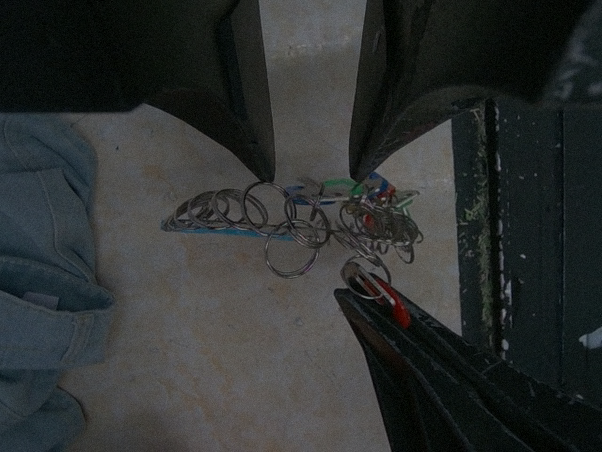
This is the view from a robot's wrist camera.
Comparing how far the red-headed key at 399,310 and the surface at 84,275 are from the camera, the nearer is the red-headed key at 399,310.
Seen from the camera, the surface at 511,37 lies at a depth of 3 cm.
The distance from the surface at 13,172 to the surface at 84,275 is 10 cm.
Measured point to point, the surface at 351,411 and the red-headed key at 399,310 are 30 cm apart.
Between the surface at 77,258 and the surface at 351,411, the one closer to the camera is the surface at 77,258.
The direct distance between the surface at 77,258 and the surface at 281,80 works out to 24 cm.
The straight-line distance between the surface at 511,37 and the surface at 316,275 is 33 cm.
